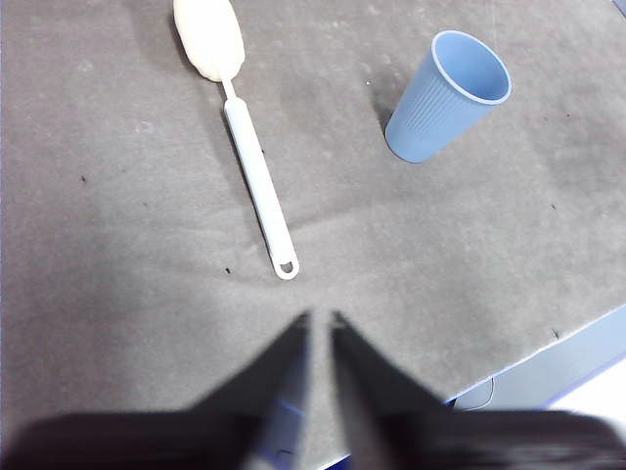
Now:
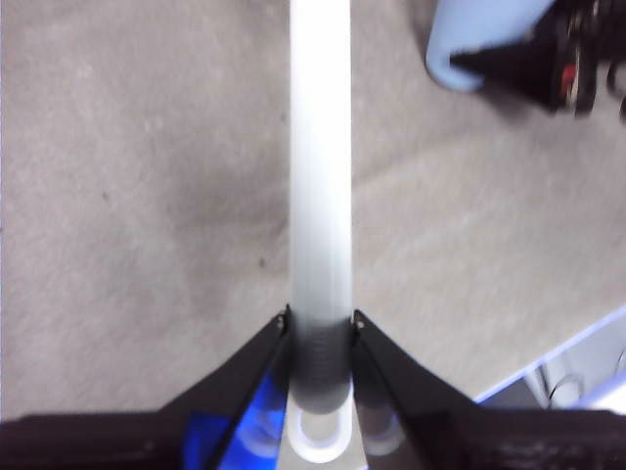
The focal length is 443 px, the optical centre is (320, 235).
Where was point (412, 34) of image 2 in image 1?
[373, 115]
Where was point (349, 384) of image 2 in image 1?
moved
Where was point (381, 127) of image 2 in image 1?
[344, 179]
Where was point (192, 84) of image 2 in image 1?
[186, 104]
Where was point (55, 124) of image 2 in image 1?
[45, 105]
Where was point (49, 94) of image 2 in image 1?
[44, 77]
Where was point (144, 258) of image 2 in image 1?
[113, 244]
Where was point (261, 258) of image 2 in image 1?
[227, 267]
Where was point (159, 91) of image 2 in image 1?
[154, 102]
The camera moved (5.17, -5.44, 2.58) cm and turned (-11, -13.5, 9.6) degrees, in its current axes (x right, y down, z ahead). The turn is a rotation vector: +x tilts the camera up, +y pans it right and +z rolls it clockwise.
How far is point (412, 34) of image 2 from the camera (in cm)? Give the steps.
Same point in image 1: (373, 115)
Lens distortion: small
Without the rotation = (373, 115) rotated by (11, 13.5, -9.6) degrees = (461, -10)
Parallax in x = 461 − 412 = 49 px
Pixels from centre = 461 − 320 = 141 px
Depth = (focal length × move right − pixels from centre × move ahead) ÷ parallax = (443 × 5.17 − 141 × 2.58) ÷ 49 = (2290.31 − 363.78) ÷ 49 = 1926.53 ÷ 49 = 39.3 cm
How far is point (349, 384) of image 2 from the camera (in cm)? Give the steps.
Same point in image 1: it moved, so can't triangulate
Depth by eye ≈ 12.2 cm
